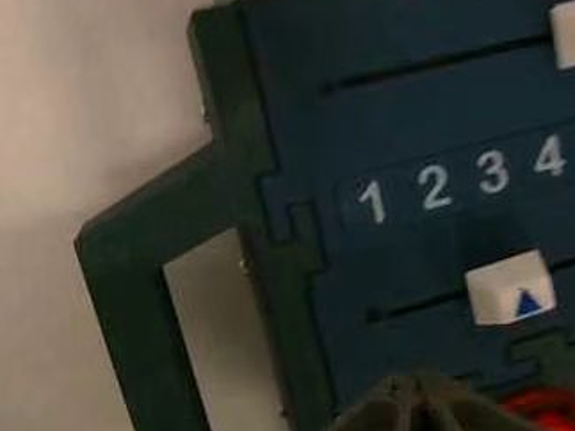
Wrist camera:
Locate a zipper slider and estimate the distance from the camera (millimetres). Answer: I can't spot any zipper slider.
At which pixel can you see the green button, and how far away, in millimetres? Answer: I don't see the green button anywhere in the frame.
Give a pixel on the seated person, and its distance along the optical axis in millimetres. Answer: I don't see the seated person anywhere in the frame.
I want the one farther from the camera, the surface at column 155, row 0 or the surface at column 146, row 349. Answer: The surface at column 155, row 0.
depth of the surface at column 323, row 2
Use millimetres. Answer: About 168 millimeters.
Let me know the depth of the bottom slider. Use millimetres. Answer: About 171 millimeters.
